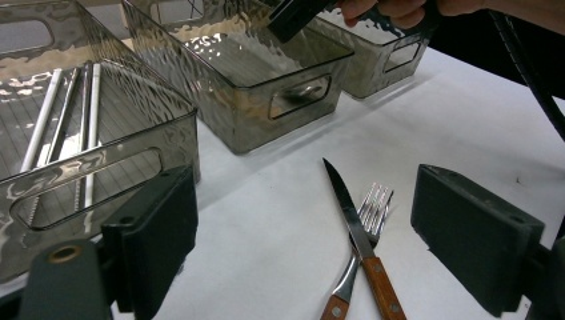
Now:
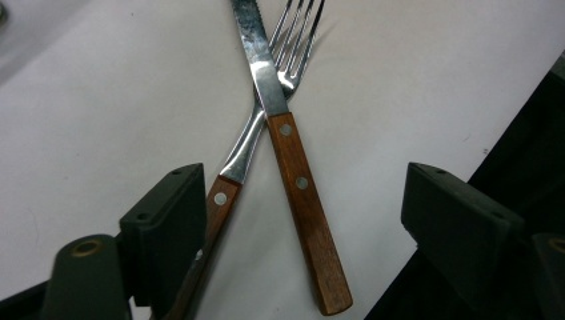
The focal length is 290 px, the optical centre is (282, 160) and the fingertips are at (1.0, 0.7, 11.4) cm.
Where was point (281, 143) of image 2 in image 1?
[375, 276]
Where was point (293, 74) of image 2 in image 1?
[374, 233]
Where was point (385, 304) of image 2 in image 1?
out of view
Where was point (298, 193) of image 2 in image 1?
[392, 315]
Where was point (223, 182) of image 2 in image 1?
[336, 299]
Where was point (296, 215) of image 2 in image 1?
out of view
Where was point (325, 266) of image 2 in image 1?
out of view
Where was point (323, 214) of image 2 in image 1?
out of view
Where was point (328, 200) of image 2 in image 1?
out of view
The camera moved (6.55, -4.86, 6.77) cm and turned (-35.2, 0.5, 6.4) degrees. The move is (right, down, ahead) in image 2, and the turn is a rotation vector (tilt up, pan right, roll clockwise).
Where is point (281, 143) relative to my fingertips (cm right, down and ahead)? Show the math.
Match in image 1: (375, 276)
Lens distortion: small
Corrected for the turn = (375, 276) rotated by (35.2, -0.5, -6.4) degrees = (371, 81)
Parallax in x = 371 − 281 = 90 px
Pixels from centre = 371 − 282 = 89 px
Depth = (focal length × move right − pixels from centre × move ahead) / parallax = (290 × 6.55 − 89 × 6.77) / 90 = (1899.5 − 602.53) / 90 = 1296.97 / 90 = 14.4 cm
Right of the camera = (x − centre x) × depth / focal length = (281 − 282) × 14.4 / 290 = 0.0 cm
Down from the camera = (y − centre y) × depth / focal length = (143 − 160) × 14.4 / 290 = -0.8 cm
Offset = (right, down, depth) − fingertips = (0.0, -0.8, 14.4) − (1.0, 0.7, 11.4) = (-1.0, -1.5, 3.0) cm
Between the fingers? no
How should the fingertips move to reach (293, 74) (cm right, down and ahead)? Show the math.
Match in image 1: (374, 233)
Lens distortion: small
Corrected for the turn = (374, 233) rotated by (35.2, -0.5, -6.4) degrees = (373, 37)
Parallax in x = 373 − 293 = 80 px
Pixels from centre = 373 − 282 = 91 px
Depth = (focal length × move right − pixels from centre × move ahead) / parallax = (290 × 6.55 − 91 × 6.77) / 80 = (1899.5 − 616.07) / 80 = 1283.43 / 80 = 16.0 cm
Right of the camera = (x − centre x) × depth / focal length = (293 − 282) × 16.0 / 290 = 0.6 cm
Down from the camera = (y − centre y) × depth / focal length = (74 − 160) × 16.0 / 290 = -4.7 cm
Offset = (right, down, depth) − fingertips = (0.6, -4.7, 16.0) − (1.0, 0.7, 11.4) = (-0.4, -5.4, 4.6) cm
Between the fingers? no
